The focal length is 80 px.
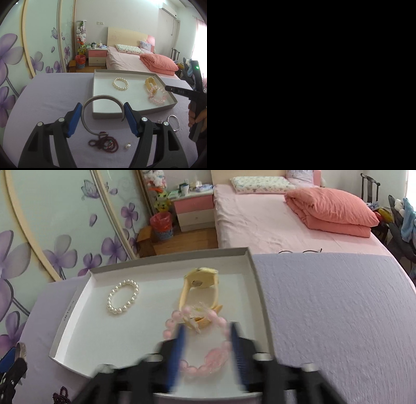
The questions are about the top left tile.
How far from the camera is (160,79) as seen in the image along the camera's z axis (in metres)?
0.327

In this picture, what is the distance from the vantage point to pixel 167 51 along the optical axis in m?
2.062

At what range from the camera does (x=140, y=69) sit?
1.136m

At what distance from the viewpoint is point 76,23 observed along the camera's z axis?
142.8cm

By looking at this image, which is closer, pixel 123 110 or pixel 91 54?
pixel 123 110

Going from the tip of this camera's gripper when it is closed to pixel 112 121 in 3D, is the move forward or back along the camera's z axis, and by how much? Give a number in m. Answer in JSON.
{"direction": "forward", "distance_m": 0.066}

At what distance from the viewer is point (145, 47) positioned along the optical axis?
5.995 ft

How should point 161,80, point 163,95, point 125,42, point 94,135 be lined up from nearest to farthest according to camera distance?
point 94,135 < point 163,95 < point 161,80 < point 125,42

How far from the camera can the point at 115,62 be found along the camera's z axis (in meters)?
1.256

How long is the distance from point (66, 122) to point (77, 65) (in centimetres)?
185.5

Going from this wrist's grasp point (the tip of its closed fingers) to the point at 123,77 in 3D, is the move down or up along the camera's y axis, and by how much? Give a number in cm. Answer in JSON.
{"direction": "up", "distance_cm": 6.6}

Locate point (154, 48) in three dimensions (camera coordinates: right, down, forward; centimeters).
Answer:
(170.8, -119.6, 203.1)

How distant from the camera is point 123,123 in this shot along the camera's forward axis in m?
0.191

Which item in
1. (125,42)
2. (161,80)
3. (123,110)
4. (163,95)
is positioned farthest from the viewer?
(125,42)

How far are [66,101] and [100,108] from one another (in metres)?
0.115

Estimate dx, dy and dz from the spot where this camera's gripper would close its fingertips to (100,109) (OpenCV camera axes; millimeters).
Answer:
(-6, 37, 93)

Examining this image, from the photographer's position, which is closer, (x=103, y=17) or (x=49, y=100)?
(x=49, y=100)

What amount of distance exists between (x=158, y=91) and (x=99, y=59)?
1.735 meters

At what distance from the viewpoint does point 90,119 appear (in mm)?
198

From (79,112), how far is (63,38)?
1547 millimetres

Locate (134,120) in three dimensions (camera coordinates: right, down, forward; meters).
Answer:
(0.034, 0.039, 0.075)

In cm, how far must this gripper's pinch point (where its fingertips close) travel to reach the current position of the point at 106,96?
1.9

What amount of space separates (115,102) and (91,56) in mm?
1854

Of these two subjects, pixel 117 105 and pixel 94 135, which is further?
pixel 117 105

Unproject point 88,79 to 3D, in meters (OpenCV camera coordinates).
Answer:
(-0.061, -0.019, 0.331)

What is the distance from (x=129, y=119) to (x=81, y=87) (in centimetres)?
23.6

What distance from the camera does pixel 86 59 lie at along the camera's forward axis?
6.530ft
